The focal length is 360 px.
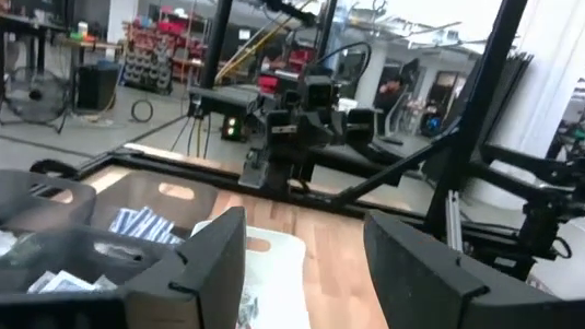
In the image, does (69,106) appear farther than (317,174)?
Yes

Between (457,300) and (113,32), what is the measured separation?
4269mm

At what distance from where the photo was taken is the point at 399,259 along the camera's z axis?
83 mm

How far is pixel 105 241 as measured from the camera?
364mm

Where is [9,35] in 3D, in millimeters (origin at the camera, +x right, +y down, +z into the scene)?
(-2454, -1118, 2913)

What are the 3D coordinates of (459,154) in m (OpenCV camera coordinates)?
(0.325, -0.019, 0.704)

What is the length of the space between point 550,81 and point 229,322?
333.2 cm

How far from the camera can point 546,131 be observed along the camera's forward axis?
280.8cm

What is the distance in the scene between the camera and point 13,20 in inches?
111.29

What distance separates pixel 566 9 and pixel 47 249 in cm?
339.3

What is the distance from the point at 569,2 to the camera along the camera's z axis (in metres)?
2.604

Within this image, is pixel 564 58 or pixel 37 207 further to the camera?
pixel 564 58

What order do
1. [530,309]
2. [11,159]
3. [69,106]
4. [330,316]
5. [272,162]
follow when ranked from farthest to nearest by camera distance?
1. [69,106]
2. [11,159]
3. [272,162]
4. [330,316]
5. [530,309]

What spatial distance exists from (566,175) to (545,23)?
2643 mm

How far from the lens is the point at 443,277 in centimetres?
6.7

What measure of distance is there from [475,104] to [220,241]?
70.0cm

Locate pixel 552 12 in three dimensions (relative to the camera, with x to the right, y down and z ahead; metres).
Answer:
(1.927, -1.129, 2.685)

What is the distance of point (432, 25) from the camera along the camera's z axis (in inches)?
132.66

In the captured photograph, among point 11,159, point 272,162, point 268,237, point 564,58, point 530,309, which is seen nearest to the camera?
point 530,309

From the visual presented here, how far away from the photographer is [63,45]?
320.8 centimetres

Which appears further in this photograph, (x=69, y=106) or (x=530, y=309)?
(x=69, y=106)

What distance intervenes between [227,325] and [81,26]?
4131 mm

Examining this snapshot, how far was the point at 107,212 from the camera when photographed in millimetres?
448
